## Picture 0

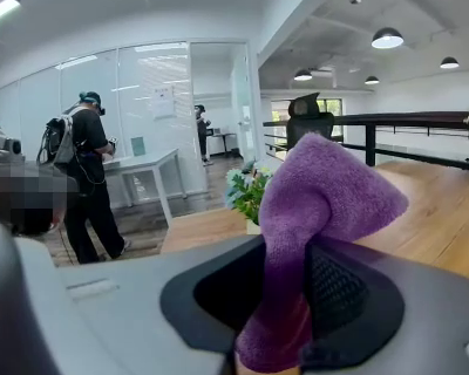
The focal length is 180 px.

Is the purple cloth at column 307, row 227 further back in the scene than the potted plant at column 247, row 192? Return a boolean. False
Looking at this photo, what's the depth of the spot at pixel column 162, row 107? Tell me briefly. That's 8.4 ft.
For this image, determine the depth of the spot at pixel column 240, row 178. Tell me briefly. Looks like 1.1 ft.
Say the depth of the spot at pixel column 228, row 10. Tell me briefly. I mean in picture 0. Looks like 6.8 ft.
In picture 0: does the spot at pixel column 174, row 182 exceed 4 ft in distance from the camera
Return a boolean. True
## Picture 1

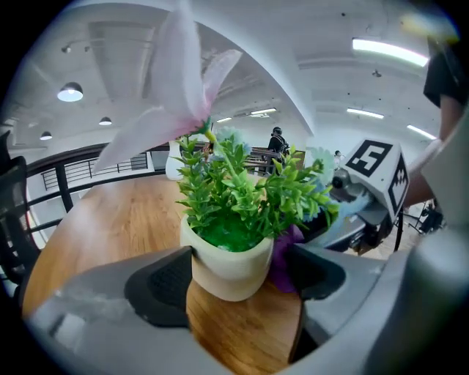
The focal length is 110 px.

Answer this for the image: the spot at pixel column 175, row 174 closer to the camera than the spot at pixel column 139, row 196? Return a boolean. False
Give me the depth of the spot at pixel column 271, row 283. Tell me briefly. Somewhere near 0.4 ft.
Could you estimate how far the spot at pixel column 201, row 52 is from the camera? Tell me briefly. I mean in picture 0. Estimated at 8.2 ft.
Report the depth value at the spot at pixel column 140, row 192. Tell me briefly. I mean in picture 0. Maybe 9.7 ft.
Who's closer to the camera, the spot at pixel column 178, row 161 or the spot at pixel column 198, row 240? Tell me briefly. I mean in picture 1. Going with the spot at pixel column 198, row 240.
